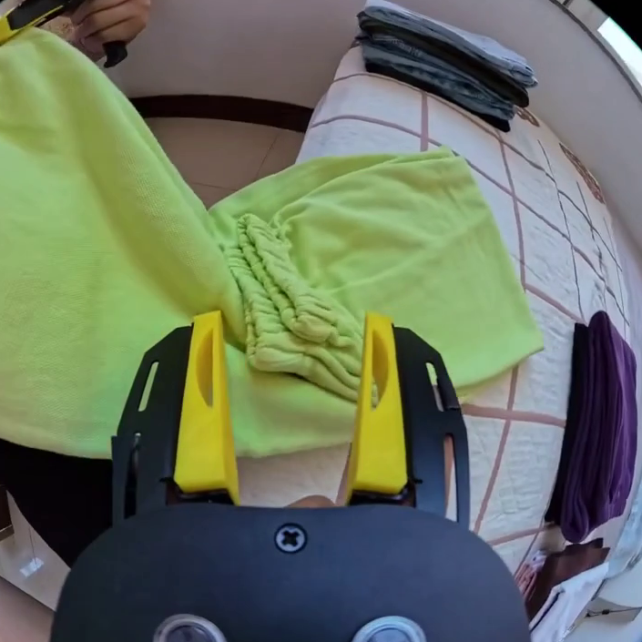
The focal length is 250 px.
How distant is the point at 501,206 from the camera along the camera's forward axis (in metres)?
0.263

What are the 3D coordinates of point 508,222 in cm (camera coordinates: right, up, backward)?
(23.2, 12.5, -25.8)

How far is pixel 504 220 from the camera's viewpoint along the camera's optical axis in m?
0.257

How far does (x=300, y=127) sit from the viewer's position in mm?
1008

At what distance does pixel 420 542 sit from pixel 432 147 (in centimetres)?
37.2

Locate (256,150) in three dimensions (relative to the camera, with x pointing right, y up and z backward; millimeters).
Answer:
(-270, 773, -993)

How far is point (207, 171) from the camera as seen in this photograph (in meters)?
0.942

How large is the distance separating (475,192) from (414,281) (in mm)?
164

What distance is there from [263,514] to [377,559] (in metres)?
0.027

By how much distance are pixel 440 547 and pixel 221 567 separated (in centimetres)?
4.8

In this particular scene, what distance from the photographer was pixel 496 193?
0.268m

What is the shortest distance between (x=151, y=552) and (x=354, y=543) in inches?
1.77

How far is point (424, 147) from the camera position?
0.268m

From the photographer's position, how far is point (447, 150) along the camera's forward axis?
0.267 meters

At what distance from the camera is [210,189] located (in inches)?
36.29

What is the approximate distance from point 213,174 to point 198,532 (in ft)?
3.964

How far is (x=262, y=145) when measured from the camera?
39.53 inches

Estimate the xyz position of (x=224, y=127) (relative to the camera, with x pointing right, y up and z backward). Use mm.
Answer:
(-442, 967, -1002)
